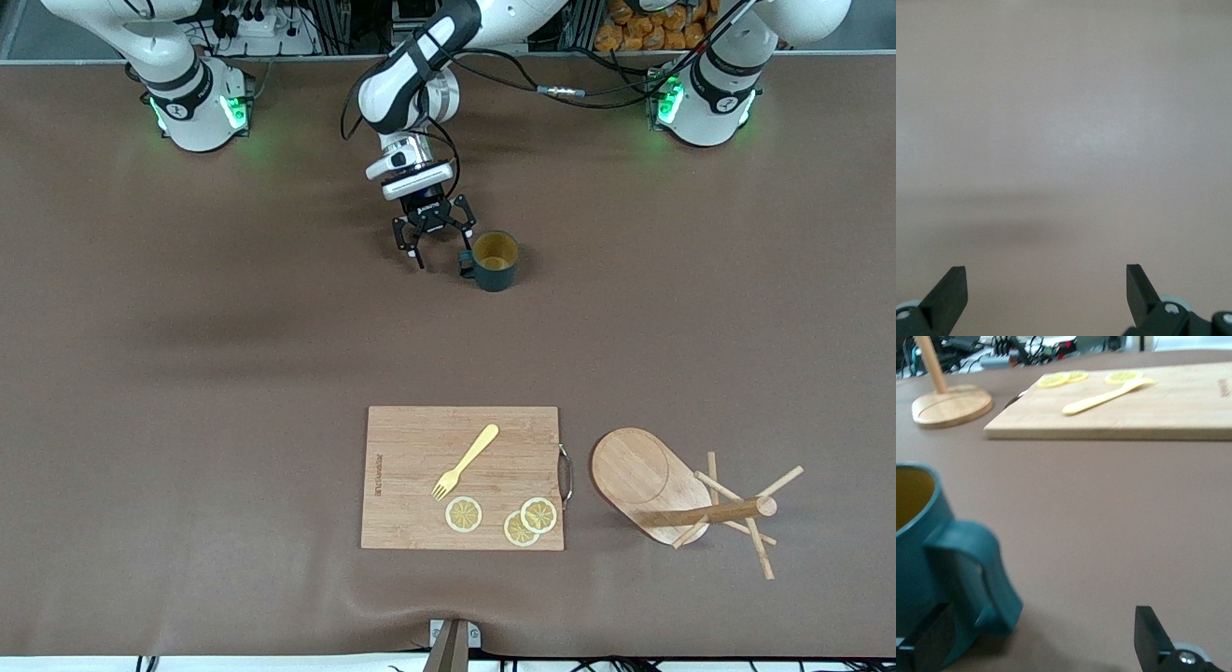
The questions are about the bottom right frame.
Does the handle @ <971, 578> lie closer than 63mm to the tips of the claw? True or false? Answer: True
